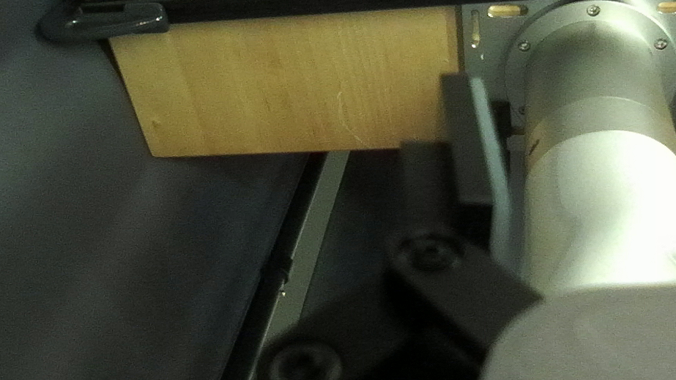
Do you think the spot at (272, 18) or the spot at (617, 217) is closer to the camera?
the spot at (617, 217)
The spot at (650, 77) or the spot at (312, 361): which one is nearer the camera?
the spot at (312, 361)
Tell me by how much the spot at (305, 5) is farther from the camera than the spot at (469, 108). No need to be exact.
46 centimetres
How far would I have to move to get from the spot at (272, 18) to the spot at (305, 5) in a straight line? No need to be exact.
3 centimetres
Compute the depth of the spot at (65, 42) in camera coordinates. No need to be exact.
63 centimetres
